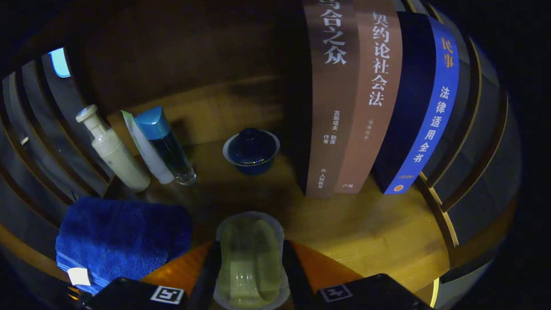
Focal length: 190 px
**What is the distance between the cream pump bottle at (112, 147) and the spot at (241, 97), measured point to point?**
~21.7 centimetres

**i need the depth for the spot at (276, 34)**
Approximately 21.7 centimetres.

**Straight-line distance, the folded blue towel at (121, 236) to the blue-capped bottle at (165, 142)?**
Best guess: 13.7 centimetres.

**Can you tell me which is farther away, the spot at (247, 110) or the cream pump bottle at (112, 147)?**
The spot at (247, 110) is further away.

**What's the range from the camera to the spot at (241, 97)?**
I'd estimate 28.9 centimetres.

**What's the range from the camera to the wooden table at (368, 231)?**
Roughly 18.5 centimetres from the viewpoint.

